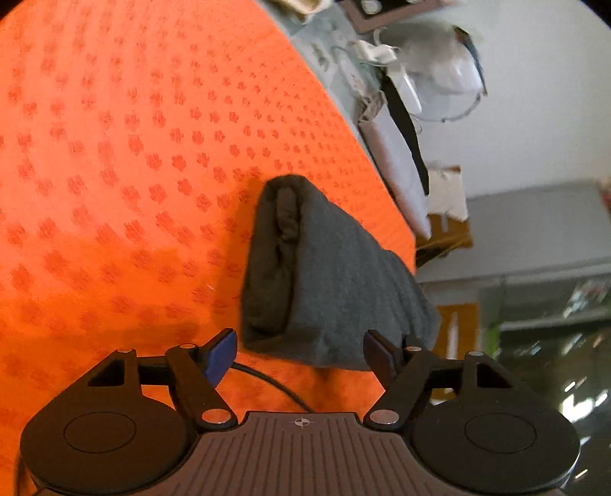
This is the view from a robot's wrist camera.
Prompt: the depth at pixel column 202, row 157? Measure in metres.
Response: Roughly 0.183 m from the viewpoint.

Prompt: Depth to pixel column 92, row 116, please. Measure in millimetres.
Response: 115 mm.

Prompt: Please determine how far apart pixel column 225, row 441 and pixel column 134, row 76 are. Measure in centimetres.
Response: About 20.8 cm apart.

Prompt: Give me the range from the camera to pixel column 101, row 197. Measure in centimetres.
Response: 12.3 cm.

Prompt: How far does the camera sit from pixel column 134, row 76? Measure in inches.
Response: 5.3 in.

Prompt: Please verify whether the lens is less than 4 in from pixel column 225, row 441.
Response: yes

